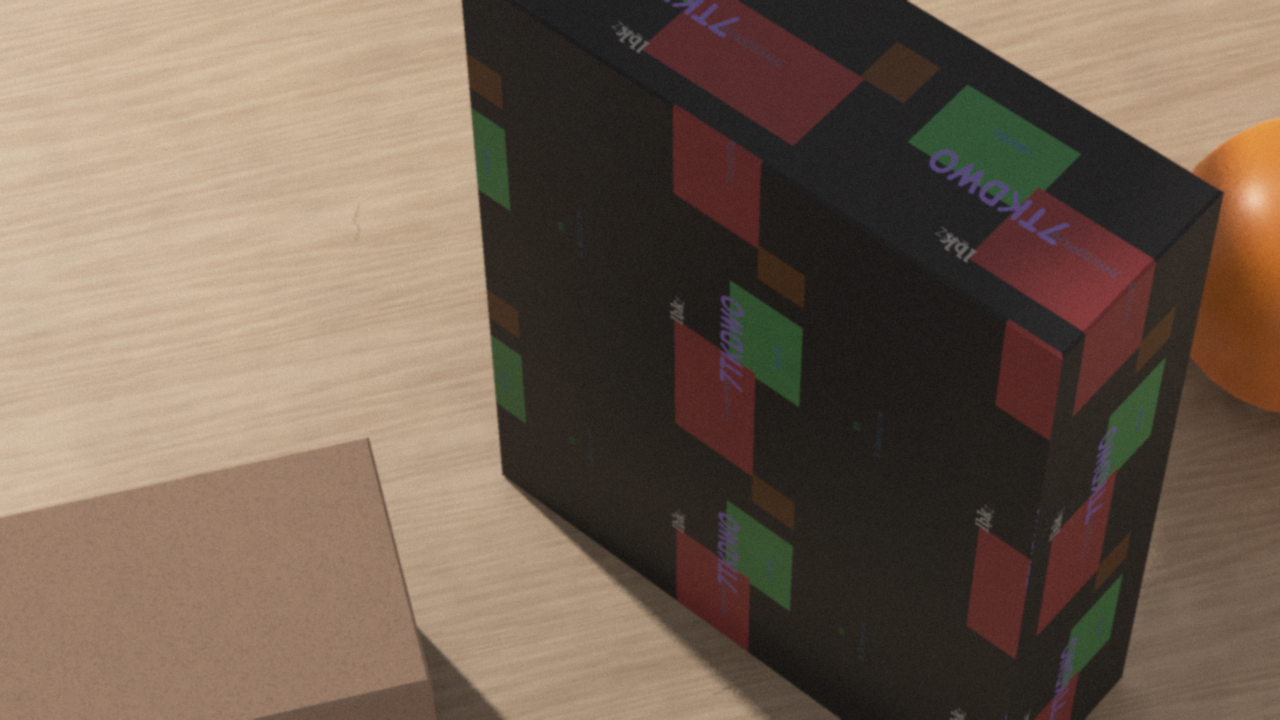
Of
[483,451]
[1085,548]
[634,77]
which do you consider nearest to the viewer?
[634,77]

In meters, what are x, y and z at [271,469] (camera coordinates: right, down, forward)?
(-0.091, 0.027, 0.802)

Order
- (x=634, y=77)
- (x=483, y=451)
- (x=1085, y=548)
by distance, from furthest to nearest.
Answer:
(x=483, y=451) → (x=1085, y=548) → (x=634, y=77)

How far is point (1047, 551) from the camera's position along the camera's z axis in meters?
0.732

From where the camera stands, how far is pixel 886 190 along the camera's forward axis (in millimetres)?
689

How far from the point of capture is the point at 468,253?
940 millimetres

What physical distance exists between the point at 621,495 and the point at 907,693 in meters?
0.095

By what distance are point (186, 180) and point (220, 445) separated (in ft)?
0.318

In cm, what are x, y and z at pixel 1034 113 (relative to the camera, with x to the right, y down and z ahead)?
(8.5, -5.3, 70.1)

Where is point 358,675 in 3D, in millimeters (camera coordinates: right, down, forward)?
(-67, 75, 767)

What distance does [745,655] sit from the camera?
86.0cm

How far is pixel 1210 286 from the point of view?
0.861 metres

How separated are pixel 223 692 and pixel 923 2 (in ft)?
1.151

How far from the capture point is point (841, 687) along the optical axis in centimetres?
83.4

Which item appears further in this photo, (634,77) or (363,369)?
(363,369)

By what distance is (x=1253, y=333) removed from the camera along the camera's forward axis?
85.6cm

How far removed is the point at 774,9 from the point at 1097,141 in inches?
3.10

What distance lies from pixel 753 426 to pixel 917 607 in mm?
59

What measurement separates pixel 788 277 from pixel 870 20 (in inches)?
2.35

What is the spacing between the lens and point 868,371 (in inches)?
28.36

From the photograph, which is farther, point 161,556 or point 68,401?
point 68,401

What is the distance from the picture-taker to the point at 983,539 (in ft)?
2.408

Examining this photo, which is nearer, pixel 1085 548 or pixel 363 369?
pixel 1085 548
